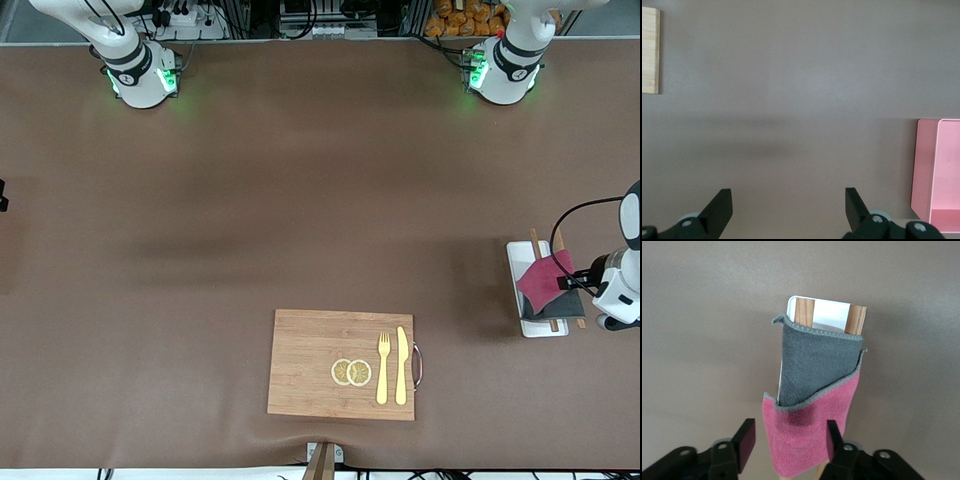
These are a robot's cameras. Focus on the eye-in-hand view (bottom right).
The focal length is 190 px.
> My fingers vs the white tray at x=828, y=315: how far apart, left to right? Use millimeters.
Right: 44 millimeters.
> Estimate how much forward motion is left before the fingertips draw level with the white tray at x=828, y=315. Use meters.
About 0.100 meters.
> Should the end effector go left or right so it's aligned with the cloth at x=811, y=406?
Right.
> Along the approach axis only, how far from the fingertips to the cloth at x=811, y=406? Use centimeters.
About 0.7 centimeters.
